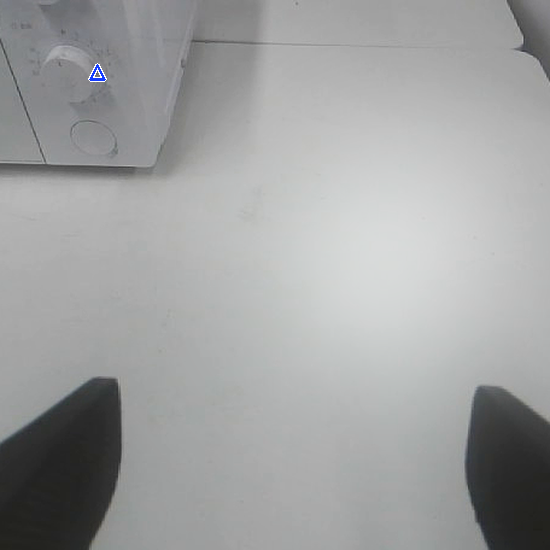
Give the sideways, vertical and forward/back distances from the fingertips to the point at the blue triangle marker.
0.144 m to the left; 0.047 m up; 0.373 m forward
